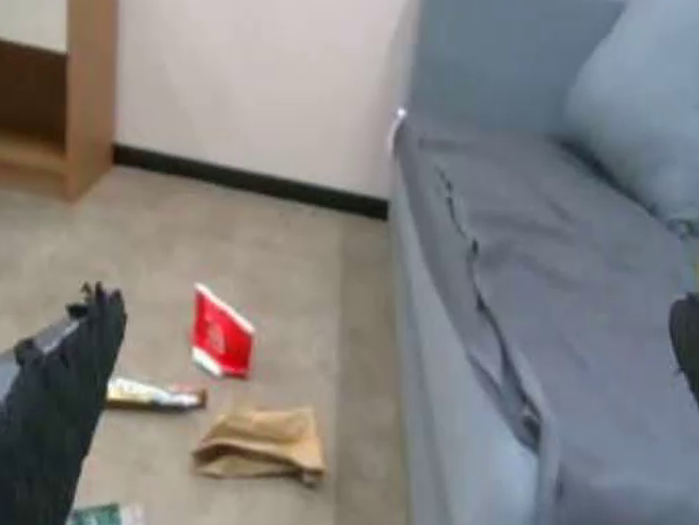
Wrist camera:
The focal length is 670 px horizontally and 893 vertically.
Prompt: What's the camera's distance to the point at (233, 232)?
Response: 171 centimetres

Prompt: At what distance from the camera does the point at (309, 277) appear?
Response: 157 centimetres

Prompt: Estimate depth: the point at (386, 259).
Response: 175 centimetres

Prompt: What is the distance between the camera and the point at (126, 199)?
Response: 174 centimetres

